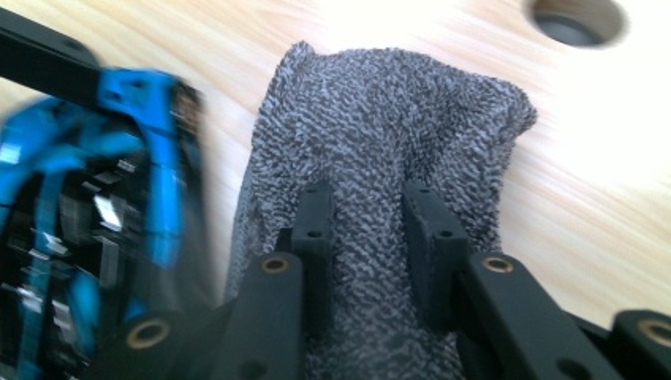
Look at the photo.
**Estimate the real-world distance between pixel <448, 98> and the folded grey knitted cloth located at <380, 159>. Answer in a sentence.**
The direct distance between pixel <448, 98> and the folded grey knitted cloth located at <380, 159> works out to 0.034 meters.

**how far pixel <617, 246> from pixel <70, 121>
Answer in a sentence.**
Pixel <70, 121> lies at a distance from pixel <617, 246> of about 0.204 meters.

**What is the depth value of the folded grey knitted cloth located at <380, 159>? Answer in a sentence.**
Relative to the camera, the folded grey knitted cloth located at <380, 159> sits at a depth of 0.096 meters.

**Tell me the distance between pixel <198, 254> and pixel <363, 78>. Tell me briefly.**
Pixel <198, 254> and pixel <363, 78> are 0.077 meters apart.

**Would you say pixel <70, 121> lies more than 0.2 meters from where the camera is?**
No

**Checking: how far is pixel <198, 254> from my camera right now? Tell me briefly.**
Pixel <198, 254> appears at a camera distance of 0.112 meters.

